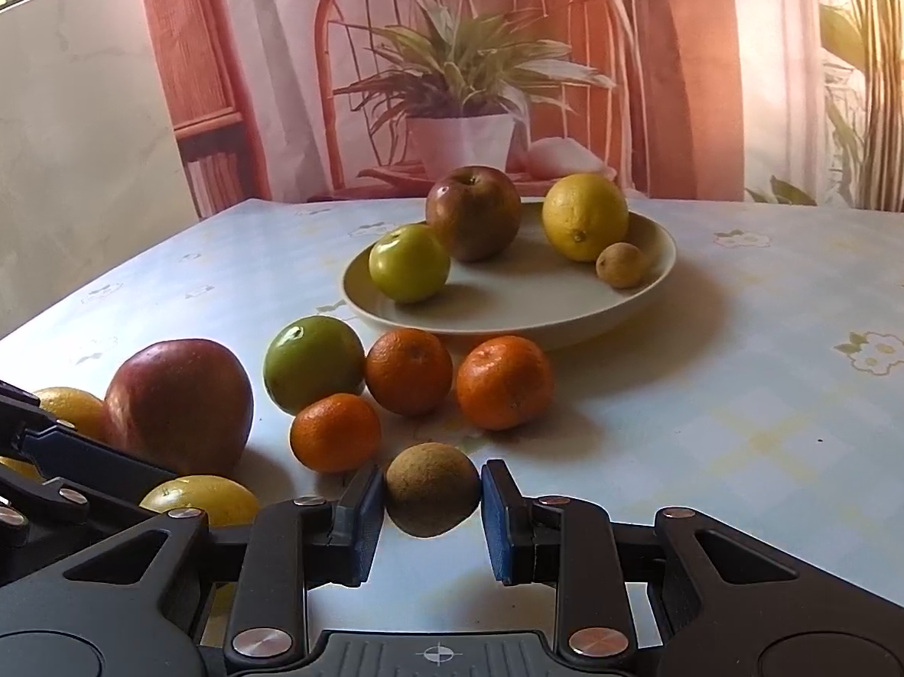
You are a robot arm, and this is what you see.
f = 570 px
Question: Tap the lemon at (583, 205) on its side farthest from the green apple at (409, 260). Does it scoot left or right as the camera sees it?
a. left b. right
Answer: a

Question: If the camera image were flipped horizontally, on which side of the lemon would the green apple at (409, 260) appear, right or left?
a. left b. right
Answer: b

